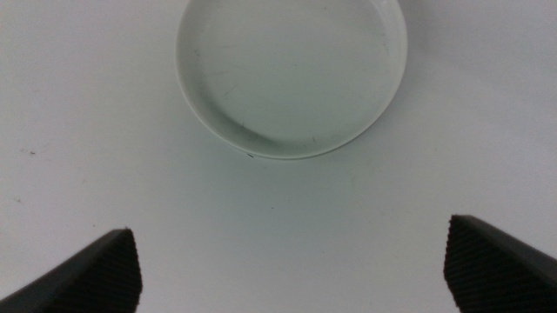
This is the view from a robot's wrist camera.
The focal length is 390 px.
tool tip to the dish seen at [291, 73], distance please
Answer:
0.232 m.
